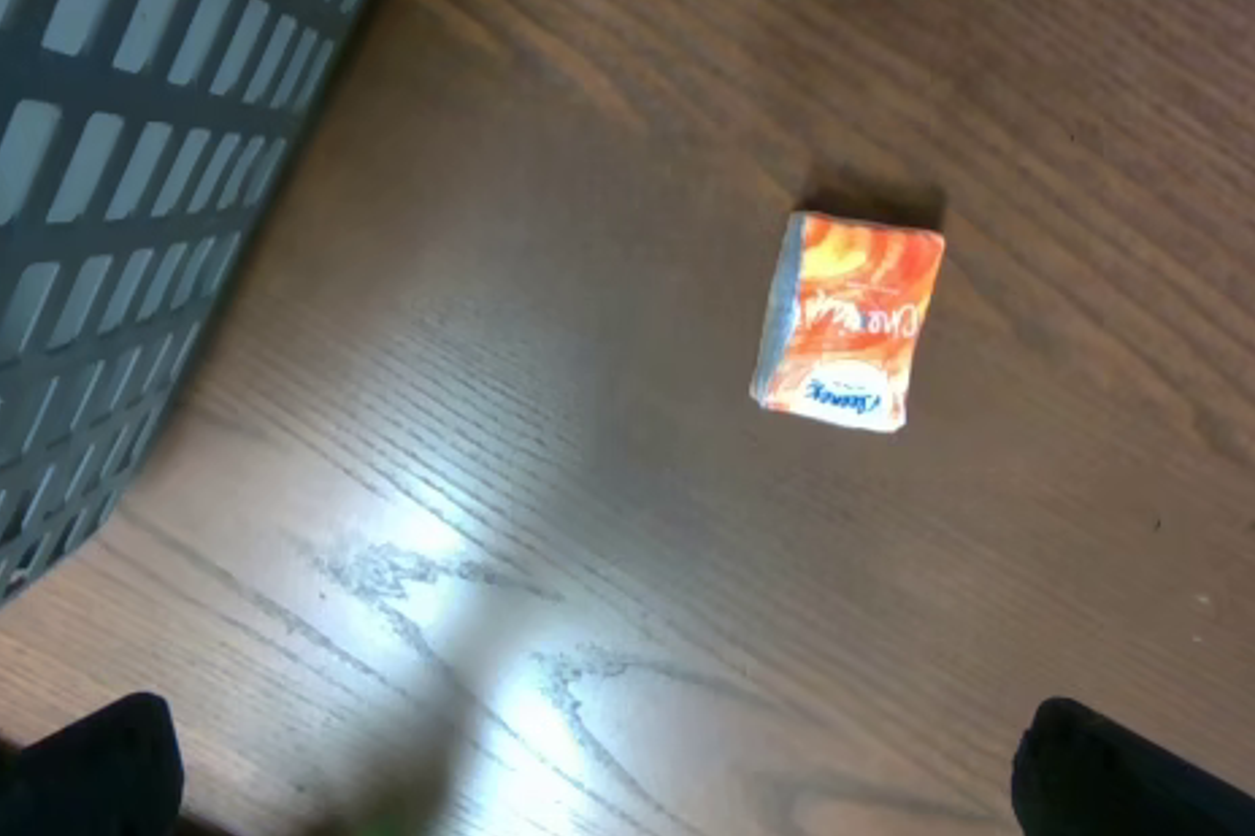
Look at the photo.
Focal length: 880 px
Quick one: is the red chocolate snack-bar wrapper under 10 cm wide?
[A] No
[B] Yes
B
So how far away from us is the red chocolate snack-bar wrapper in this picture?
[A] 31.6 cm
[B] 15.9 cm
A
